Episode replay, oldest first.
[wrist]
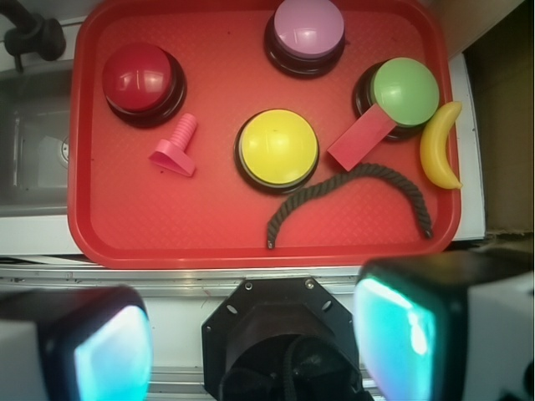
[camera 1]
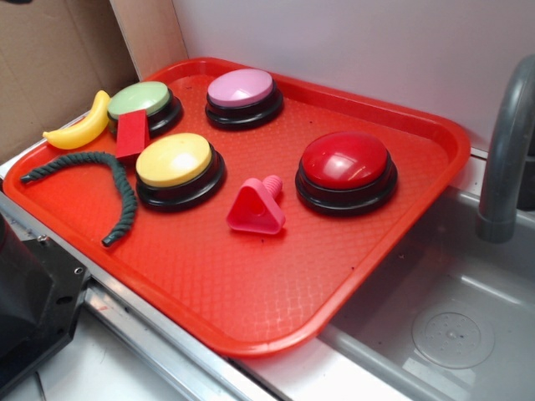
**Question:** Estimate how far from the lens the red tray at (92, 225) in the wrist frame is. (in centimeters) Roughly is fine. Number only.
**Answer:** 30

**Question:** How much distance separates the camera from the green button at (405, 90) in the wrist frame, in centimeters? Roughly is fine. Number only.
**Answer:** 27

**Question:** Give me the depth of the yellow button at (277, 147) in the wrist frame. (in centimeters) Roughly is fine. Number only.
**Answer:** 27

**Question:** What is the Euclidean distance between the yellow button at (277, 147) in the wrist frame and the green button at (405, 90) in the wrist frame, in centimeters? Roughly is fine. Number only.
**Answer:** 14

